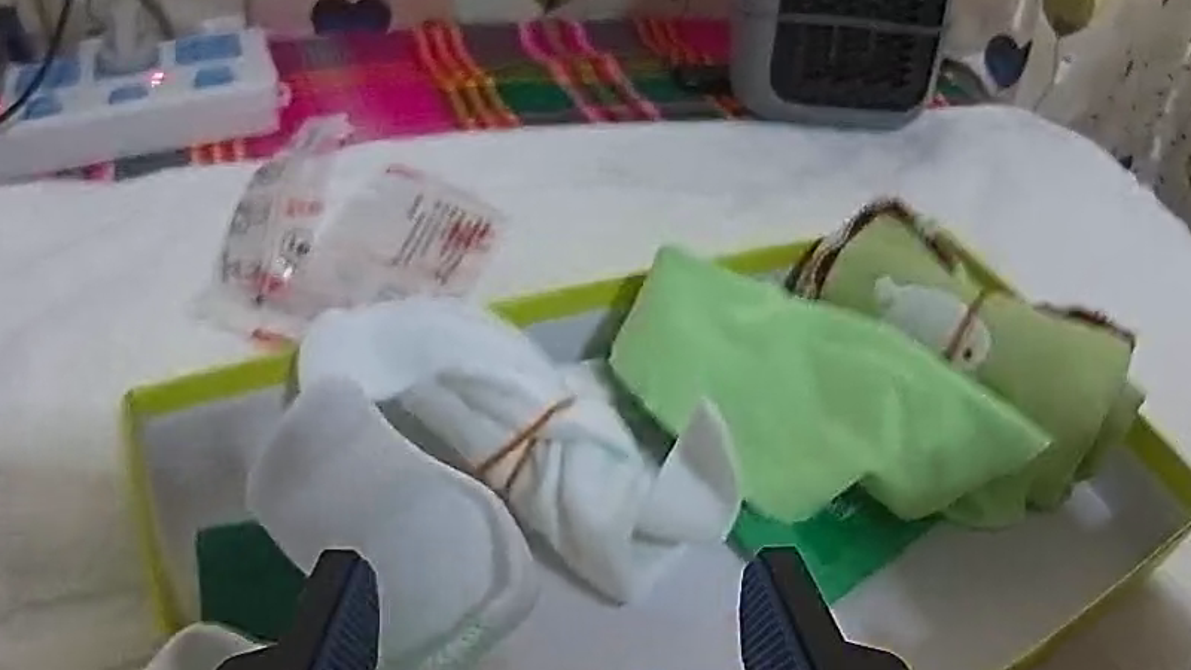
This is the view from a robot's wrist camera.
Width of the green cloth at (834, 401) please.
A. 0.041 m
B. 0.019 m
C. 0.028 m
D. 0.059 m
D
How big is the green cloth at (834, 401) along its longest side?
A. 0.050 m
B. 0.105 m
B
